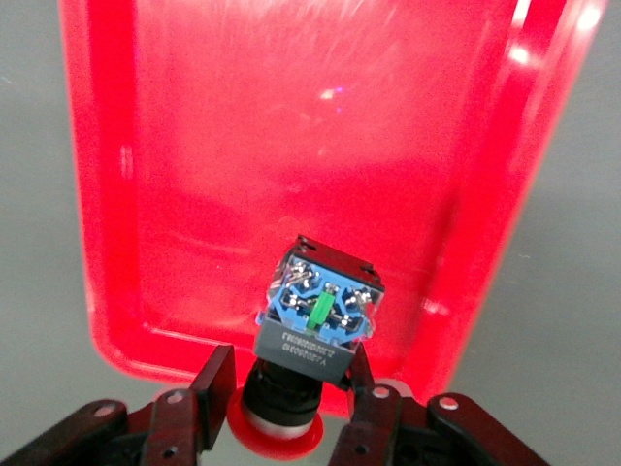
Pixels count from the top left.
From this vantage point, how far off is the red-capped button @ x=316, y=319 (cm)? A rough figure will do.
13
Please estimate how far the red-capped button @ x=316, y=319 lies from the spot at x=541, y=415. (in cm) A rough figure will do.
29
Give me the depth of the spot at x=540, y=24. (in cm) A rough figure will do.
19
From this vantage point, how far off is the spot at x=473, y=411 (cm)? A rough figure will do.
10
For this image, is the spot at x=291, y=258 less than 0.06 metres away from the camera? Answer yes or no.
no
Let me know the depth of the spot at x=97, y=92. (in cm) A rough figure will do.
21
